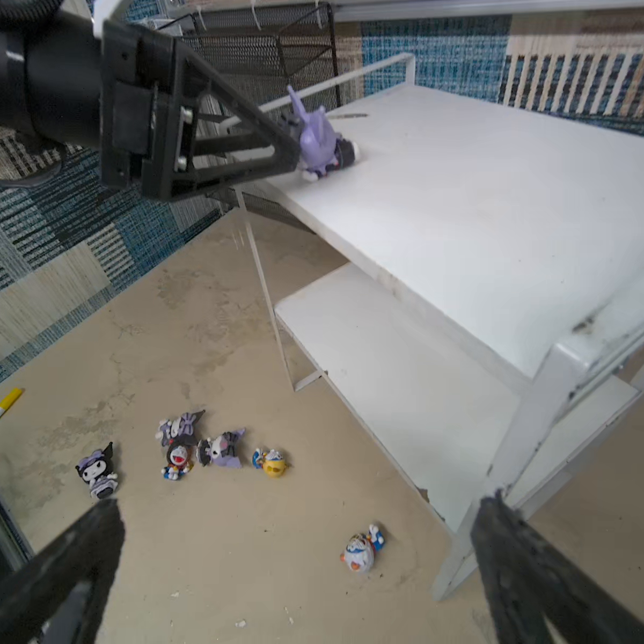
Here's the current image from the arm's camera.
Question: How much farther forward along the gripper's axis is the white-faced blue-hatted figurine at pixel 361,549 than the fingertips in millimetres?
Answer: 169 mm forward.

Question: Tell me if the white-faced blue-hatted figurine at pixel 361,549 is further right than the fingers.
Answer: Yes

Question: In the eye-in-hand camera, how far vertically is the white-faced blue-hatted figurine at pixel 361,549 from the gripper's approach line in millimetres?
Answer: A correction of 276 mm down.

